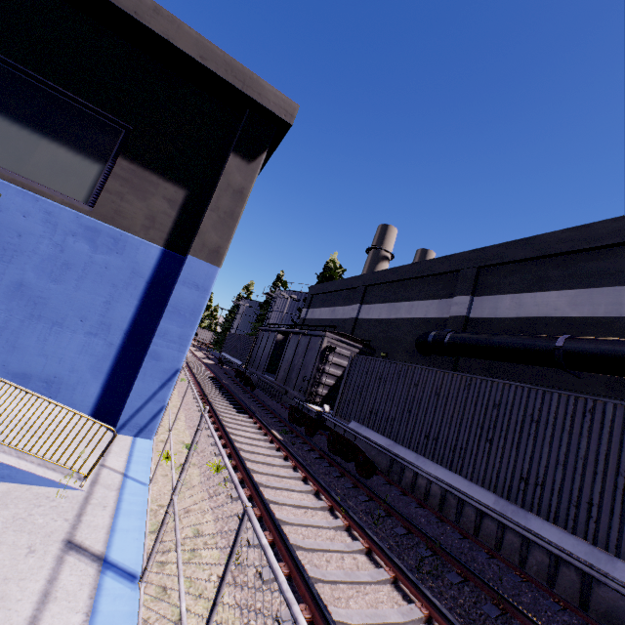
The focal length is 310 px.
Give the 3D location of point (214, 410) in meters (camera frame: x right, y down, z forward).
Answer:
(-3.87, 3.87, 12.34)

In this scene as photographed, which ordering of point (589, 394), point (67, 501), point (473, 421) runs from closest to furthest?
point (67, 501), point (473, 421), point (589, 394)

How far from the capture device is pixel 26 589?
3.27m

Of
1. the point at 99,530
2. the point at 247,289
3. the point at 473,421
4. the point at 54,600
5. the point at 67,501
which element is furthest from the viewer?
the point at 247,289

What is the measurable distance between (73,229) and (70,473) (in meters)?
5.93

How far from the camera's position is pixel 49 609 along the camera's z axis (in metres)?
3.14

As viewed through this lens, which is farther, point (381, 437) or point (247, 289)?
point (247, 289)

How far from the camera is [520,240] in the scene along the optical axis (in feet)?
43.4

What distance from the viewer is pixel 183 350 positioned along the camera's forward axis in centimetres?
870

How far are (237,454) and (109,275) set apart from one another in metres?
5.90

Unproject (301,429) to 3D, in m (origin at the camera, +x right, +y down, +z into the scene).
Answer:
(-0.57, 5.93, 15.88)

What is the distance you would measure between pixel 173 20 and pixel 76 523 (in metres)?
11.4

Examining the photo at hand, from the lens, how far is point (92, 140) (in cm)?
841

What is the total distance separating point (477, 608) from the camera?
5.55 m

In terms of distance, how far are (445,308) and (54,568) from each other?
52.2 ft

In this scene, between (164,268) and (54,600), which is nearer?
(54,600)

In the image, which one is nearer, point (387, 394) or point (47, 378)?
point (47, 378)

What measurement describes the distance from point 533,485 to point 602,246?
29.9 ft

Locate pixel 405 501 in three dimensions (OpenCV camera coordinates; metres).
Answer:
(2.97, 6.02, 9.96)

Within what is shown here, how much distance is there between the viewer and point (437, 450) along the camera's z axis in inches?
317

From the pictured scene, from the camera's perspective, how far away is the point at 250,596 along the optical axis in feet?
13.7

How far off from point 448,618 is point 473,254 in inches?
557

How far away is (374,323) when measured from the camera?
20.5m
